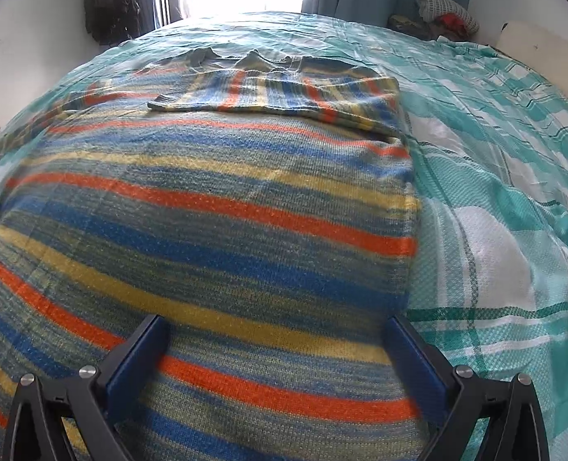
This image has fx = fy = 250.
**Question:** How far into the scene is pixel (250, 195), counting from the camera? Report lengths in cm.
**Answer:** Looking through the camera, pixel (250, 195) is about 11.9 cm away.

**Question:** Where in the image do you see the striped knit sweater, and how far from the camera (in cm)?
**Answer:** (205, 224), 10.7 cm

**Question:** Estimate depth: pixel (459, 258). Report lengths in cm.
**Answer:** Along the camera's viewing axis, pixel (459, 258) is 10.8 cm out.

